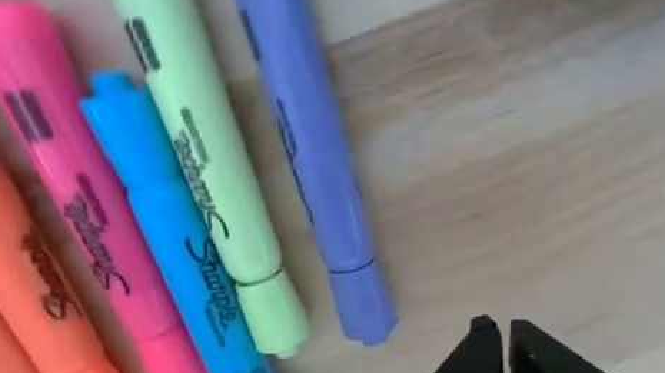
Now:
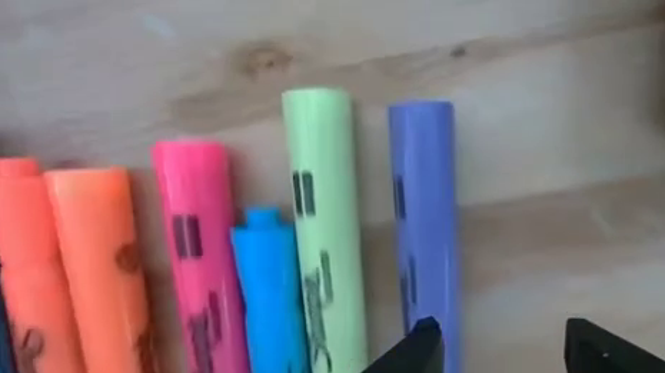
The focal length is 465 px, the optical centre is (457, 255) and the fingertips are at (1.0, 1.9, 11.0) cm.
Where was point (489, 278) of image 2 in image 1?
[373, 119]
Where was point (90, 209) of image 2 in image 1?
out of view
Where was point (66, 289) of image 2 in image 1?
out of view
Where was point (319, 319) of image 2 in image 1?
[200, 182]
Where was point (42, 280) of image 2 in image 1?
out of view
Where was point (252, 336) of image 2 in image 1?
[140, 216]
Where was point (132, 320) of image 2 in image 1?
[5, 220]
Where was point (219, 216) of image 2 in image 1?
[61, 89]
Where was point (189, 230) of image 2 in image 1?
[28, 109]
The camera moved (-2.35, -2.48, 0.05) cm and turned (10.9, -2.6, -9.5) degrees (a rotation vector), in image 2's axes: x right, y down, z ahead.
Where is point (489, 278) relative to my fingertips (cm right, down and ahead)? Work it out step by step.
Match in image 1: (373, 119)
Lens distortion: small
With the camera's turn undone = (373, 119) rotated by (-10.9, 2.6, 9.5) degrees = (413, 202)
Shift in x = 413 - 489 = -76 px
Pixels from centre = 413 - 457 = -44 px
Depth = (focal length * move right - pixels from centre * move ahead) / shift = (465 * (-2.35) - (-44) * 0.05) / (-76) = (-1092.75 - (-2.2)) / (-76) = -1090.55 / (-76) = 14.3 cm
Right of the camera = (x - centre x) * depth / focal length = (489 - 457) * 14.3 / 465 = 1.0 cm
Down from the camera = (y - centre y) * depth / focal length = (278 - 255) * 14.3 / 465 = 0.7 cm
Offset = (right, down, depth) - fingertips = (1.0, 0.7, 14.3) - (1.0, 1.9, 11.0) = (0.0, -1.2, 3.3) cm
If I closed now, would that point be between the fingertips? no
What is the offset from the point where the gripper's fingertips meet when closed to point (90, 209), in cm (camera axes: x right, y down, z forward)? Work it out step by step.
Match in image 1: out of view, so can't triangulate
Depth by eye ~ 12.9 cm
Right of the camera = (x - centre x) * depth / focal length = (90 - 457) * 12.9 / 465 = -10.2 cm
Down from the camera = (y - centre y) * depth / focal length = (209 - 255) * 12.9 / 465 = -1.3 cm
Offset = (right, down, depth) - fingertips = (-10.2, -1.3, 12.9) - (1.0, 1.9, 11.0) = (-11.2, -3.2, 1.9) cm
If I closed now, would that point be between the fingertips? no
